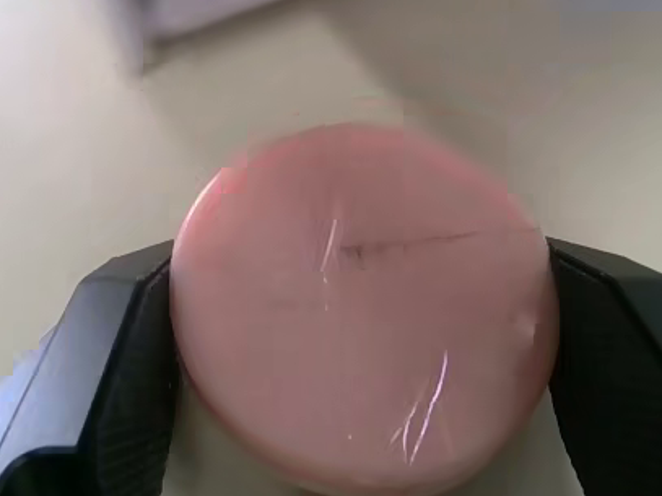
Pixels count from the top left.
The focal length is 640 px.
Question: What's the camera's distance to point <464, 254>?
Answer: 9.1 centimeters

Question: Depth estimate for point <194, 288>, please.
Answer: 8.8 centimeters

Question: What distance is there between point <194, 288> and point <200, 317>?
Answer: 0.4 centimeters

Question: Report the depth value at point <561, 340>.
Answer: 9.2 centimeters

Question: Along the viewing direction, how far away is point <264, 343>?
Answer: 8.5 centimeters

Question: Say how far point <561, 340> is from point <337, 280>.
Answer: 3.2 centimeters

Question: What is the depth value of point <337, 280>?
Answer: 8.9 centimeters

Question: How far from the camera would you say point <200, 317> is?
Answer: 8.6 centimeters

